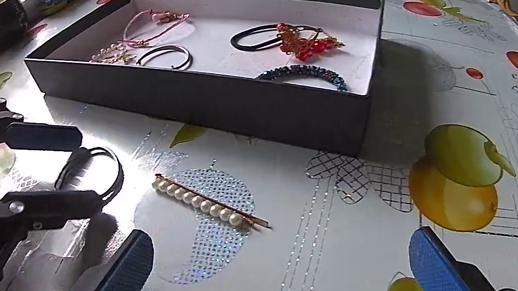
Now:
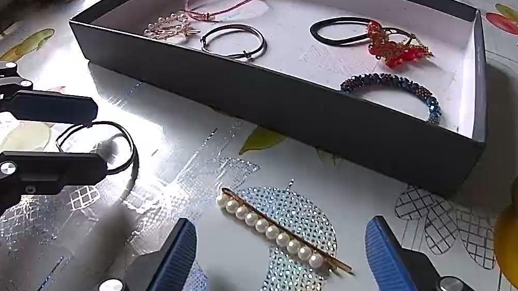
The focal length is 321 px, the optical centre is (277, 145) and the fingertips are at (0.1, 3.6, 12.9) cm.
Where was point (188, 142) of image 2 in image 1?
[127, 144]
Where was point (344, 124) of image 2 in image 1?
[255, 109]
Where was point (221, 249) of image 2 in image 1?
[156, 221]
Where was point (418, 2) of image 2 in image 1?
[328, 1]
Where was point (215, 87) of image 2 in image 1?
[149, 97]
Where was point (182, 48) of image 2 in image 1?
[122, 66]
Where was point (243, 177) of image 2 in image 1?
[173, 164]
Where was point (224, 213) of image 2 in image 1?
[157, 193]
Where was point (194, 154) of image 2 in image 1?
[133, 153]
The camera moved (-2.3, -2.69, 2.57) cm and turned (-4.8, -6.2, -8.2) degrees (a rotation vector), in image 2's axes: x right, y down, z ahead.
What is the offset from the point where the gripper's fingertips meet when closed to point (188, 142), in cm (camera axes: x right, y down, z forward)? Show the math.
Same point in image 1: (127, 144)
Lens distortion: noticeable, but triangulation still works here
Corrected for the turn = (127, 144) rotated by (4.8, 6.2, 8.2) degrees = (170, 99)
Parallax in y = 99 - 142 = -43 px
Pixels from centre = 99 - 145 = -46 px
Depth = (focal length × move down - pixels from centre × move ahead) / parallax = (321 × (-2.69) - (-46) × 2.57) / (-43) = (-863.49 - (-118.22)) / (-43) = -745.27 / (-43) = 17.3 cm
Right of the camera ≈ -5.0 cm
Down from the camera ≈ -0.2 cm
Offset = (right, down, depth) - fingertips = (-5.0, -0.2, 17.3) - (0.1, 3.6, 12.9) = (-5.1, -3.8, 4.4) cm
Between the fingers? no
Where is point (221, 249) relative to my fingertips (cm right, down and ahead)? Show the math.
Same point in image 1: (156, 221)
Lens distortion: small
Corrected for the turn = (156, 221) rotated by (4.8, 6.2, 8.2) degrees = (188, 176)
Parallax in y = 176 - 249 = -73 px
Pixels from centre = 176 - 145 = 31 px
Depth = (focal length × move down - pixels from centre × move ahead) / parallax = (321 × (-2.69) - 31 × 2.57) / (-73) = (-863.49 - 79.67) / (-73) = -943.16 / (-73) = 12.9 cm
Right of the camera ≈ -2.4 cm
Down from the camera ≈ 4.4 cm
Offset = (right, down, depth) - fingertips = (-2.4, 4.4, 12.9) - (0.1, 3.6, 12.9) = (-2.5, 0.8, 0.0) cm
Between the fingers? maybe
